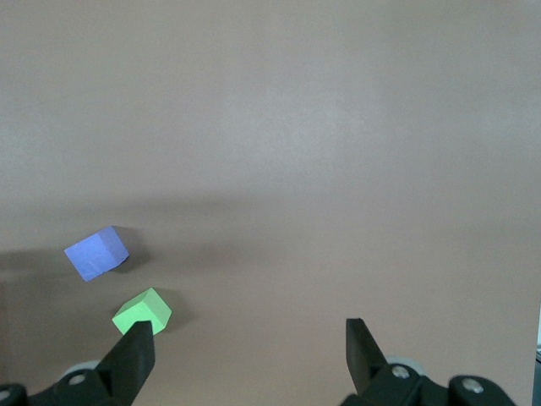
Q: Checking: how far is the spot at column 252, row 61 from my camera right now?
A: 53.8 cm
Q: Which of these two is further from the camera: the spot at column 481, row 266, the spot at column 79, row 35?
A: the spot at column 481, row 266
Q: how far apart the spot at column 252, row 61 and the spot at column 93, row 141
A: 29.3 cm
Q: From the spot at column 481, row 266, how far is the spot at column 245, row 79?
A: 55.9 cm
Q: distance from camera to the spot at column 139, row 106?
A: 53.3 cm
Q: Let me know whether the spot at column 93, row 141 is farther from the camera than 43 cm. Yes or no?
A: yes
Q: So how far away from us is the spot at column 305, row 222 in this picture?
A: 58.3 cm
